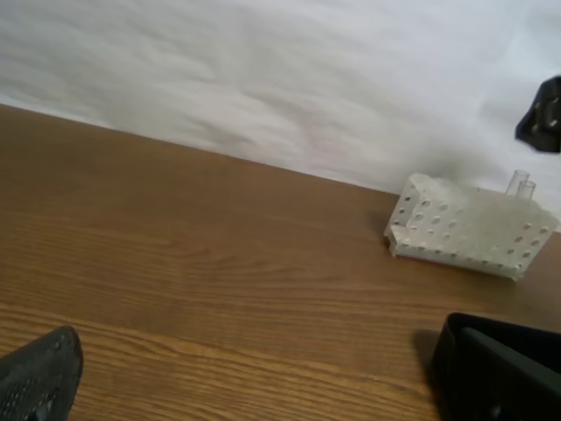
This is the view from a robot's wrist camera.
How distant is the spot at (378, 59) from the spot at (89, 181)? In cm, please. ~43.4 centimetres
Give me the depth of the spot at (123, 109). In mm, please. ~600 millimetres
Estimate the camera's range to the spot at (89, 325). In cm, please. ~29.4 centimetres
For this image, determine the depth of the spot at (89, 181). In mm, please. ~471 millimetres
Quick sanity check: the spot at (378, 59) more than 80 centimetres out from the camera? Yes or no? no
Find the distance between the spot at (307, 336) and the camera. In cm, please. ~34.1 centimetres
